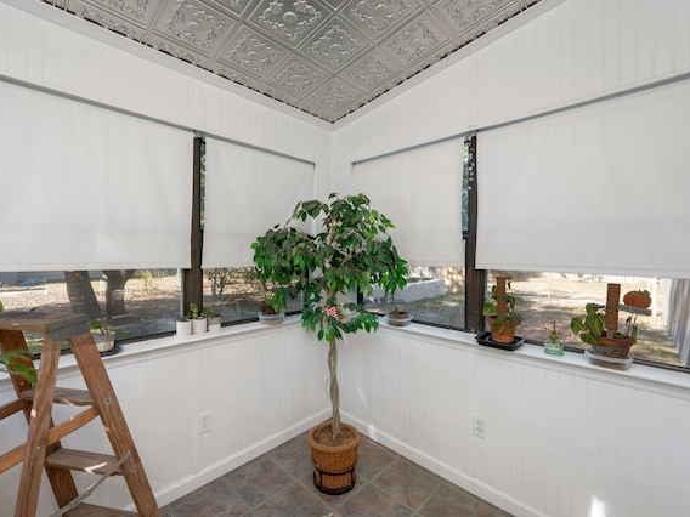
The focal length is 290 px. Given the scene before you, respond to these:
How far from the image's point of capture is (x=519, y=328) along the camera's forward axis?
1.87 m

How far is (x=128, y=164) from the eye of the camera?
168 centimetres

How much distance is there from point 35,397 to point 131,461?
1.59 ft

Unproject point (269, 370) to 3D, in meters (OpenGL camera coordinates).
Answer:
(-0.60, -0.88, -2.27)

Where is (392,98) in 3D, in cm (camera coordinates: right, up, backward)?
(37, 127, -232)

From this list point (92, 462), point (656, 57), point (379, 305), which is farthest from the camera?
point (379, 305)

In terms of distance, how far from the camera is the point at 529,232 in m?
1.73

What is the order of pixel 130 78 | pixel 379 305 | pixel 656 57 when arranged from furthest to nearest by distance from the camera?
pixel 379 305
pixel 130 78
pixel 656 57

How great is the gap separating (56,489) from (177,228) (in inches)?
55.5

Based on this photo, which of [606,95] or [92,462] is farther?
[606,95]

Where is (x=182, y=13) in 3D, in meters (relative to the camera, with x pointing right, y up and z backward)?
(-0.86, 1.30, -1.51)

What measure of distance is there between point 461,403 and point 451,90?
6.85ft

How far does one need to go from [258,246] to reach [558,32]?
6.96 feet

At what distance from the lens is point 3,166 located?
1.33 metres

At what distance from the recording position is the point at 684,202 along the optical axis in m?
1.35

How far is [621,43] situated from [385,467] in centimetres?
279

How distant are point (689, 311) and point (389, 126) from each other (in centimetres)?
203

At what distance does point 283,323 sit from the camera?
2357 mm

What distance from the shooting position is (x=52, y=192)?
4.74ft

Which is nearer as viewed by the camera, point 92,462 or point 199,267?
point 92,462

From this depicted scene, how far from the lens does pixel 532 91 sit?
169cm

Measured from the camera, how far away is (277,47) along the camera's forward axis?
1.78 meters

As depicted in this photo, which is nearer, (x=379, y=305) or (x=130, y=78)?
(x=130, y=78)
